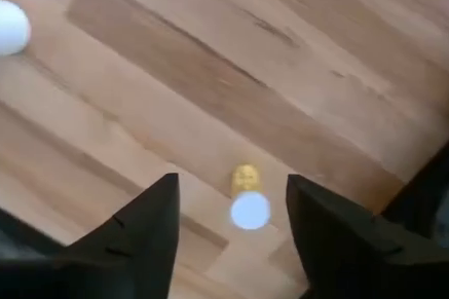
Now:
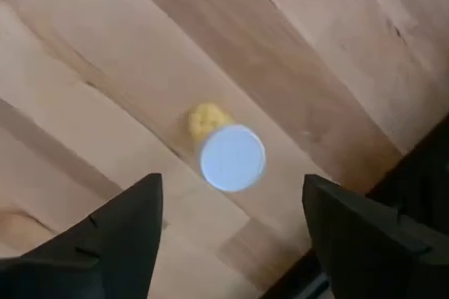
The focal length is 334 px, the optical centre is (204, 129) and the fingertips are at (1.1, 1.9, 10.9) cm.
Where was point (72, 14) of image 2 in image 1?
[154, 124]
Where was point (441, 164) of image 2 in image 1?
[433, 189]
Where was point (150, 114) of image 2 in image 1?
[207, 175]
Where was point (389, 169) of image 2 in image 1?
[395, 194]
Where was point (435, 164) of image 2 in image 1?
[427, 188]
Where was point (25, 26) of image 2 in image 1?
[129, 134]
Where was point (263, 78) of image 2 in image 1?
[281, 142]
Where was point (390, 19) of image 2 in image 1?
[372, 88]
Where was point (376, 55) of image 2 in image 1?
[364, 115]
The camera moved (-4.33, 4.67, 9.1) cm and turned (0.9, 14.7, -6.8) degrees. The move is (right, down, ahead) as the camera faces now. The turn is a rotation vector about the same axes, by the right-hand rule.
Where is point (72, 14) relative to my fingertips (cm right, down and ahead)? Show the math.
Same point in image 1: (154, 124)
Lens distortion: small
With the camera's turn undone = (154, 124) rotated by (-0.9, -14.7, 6.8) degrees = (62, 117)
Shift in y = 117 − 14 = 103 px
Pixels from centre = 117 − 129 = -12 px
Depth = (focal length × move down − pixels from centre × move ahead) ÷ shift = (334 × 4.67 − (-12) × 9.1) ÷ 103 = (1559.78 − (-109.2)) ÷ 103 = 1668.98 ÷ 103 = 16.2 cm
Right of the camera = (x − centre x) × depth ÷ focal length = (72 − 204) × 16.2 ÷ 334 = -6.4 cm
Down from the camera = (y − centre y) × depth ÷ focal length = (14 − 129) × 16.2 ÷ 334 = -5.6 cm
Offset = (right, down, depth) − fingertips = (-6.4, -5.6, 16.2) − (1.1, 1.9, 10.9) = (-7.5, -7.5, 5.3) cm
Between the fingers? no
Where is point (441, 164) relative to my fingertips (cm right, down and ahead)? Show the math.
Same point in image 1: (433, 189)
Lens distortion: small
With the camera's turn undone = (433, 189) rotated by (-0.9, -14.7, 6.8) degrees = (317, 206)
Shift in x = 317 − 441 = -124 px
Pixels from centre = 317 − 204 = 113 px
Depth = (focal length × move right − pixels from centre × move ahead) ÷ shift = (334 × (-4.33) − 113 × 9.1) ÷ (-124) = (-1446.22 − 1028.3) ÷ (-124) = -2474.52 ÷ (-124) = 20.0 cm
Right of the camera ≈ 14.4 cm
Down from the camera ≈ 2.1 cm
Offset = (right, down, depth) − fingertips = (14.4, 2.1, 20.0) − (1.1, 1.9, 10.9) = (13.3, 0.2, 9.1) cm
Between the fingers? no
